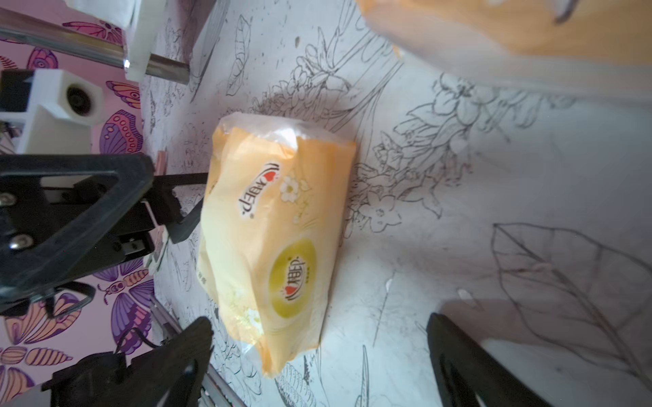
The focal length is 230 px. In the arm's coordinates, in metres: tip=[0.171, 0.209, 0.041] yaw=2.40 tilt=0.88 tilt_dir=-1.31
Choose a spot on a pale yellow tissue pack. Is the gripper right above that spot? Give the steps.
Pale yellow tissue pack: pixel (272, 211)
Going straight down, the gripper lands at: (370, 301)
Error right in the image ~ -0.017 m
Error up in the image ~ 0.045 m
Image right, in the arm's axes = (cos(yaw), sin(yaw)) = (cos(2.40), sin(2.40)) = (-0.737, 0.675)
Image up, in the arm's axes = (-sin(yaw), cos(yaw)) = (-0.675, -0.737)
Move = error right * image right + error up * image up = -0.017 * (-0.737, 0.675) + 0.045 * (-0.675, -0.737) = (-0.018, -0.045) m
Target = tip + move = (0.171, 0.209) + (-0.018, -0.045) = (0.153, 0.164) m
Distance to move = sqrt((-0.018)**2 + (-0.045)**2) = 0.048 m
Lined up (within 0.02 m)? 0.048 >= 0.02, so no
